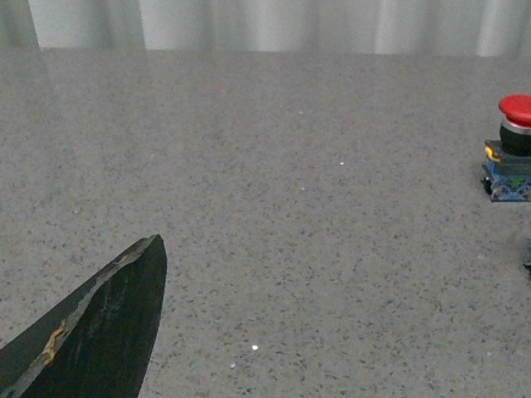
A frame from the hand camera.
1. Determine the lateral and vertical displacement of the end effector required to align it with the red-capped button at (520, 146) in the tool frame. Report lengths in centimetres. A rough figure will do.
14 cm right, 11 cm down.
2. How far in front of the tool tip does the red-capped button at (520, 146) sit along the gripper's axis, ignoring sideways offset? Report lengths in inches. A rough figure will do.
~9 in.
